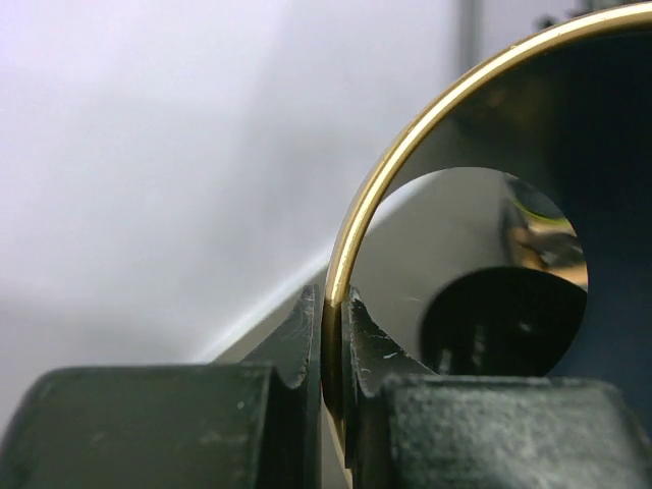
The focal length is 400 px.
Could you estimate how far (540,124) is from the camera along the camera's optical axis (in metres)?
0.167

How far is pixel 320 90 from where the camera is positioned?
73.5 centimetres

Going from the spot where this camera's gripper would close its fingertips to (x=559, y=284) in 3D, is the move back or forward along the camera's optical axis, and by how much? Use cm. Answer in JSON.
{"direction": "forward", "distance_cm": 33.7}

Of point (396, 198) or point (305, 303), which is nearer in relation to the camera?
point (305, 303)

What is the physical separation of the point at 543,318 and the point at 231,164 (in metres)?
0.540

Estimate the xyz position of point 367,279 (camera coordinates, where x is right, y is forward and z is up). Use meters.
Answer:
(0.078, 0.868, -0.075)

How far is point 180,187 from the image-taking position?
64.4 cm

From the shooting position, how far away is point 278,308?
87.5 cm

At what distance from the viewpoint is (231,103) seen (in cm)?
63.9

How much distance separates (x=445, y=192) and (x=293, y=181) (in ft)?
1.347

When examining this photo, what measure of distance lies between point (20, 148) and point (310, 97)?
1.472 ft

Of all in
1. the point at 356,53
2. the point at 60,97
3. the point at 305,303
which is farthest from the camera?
the point at 356,53

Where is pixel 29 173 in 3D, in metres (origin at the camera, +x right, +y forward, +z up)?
(-0.390, 0.507, 0.092)

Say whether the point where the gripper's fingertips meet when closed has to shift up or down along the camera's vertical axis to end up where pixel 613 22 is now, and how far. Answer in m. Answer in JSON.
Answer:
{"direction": "up", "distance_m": 0.089}

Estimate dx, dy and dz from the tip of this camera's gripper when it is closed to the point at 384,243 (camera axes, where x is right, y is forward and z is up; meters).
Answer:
(0.123, 0.776, 0.022)

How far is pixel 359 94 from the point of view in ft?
2.626

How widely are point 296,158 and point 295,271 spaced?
262mm

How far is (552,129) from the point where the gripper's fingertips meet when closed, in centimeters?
11.8

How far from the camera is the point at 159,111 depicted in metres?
0.576

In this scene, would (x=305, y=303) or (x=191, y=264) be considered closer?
(x=305, y=303)

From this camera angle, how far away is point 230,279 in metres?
0.791

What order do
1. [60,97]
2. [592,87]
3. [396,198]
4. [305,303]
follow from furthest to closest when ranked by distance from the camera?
[396,198] > [60,97] > [592,87] > [305,303]

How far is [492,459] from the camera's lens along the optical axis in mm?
29

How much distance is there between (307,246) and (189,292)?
27.0cm

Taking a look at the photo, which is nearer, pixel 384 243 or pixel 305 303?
pixel 305 303

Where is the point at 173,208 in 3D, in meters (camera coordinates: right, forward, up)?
(-0.259, 0.652, 0.061)

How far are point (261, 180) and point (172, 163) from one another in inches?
6.64
